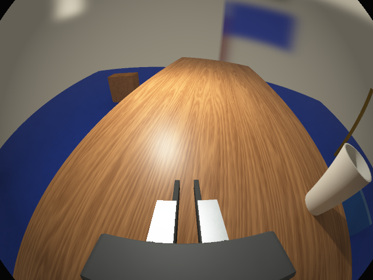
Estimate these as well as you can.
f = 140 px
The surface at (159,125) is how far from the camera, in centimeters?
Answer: ~27.8 centimetres
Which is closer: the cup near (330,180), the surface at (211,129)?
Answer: the cup near (330,180)
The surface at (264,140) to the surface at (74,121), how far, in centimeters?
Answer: ~245.1 centimetres
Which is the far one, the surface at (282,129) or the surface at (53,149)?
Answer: the surface at (53,149)
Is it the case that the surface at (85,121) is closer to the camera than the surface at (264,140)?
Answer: no
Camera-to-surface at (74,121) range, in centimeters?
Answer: ~167.9 centimetres
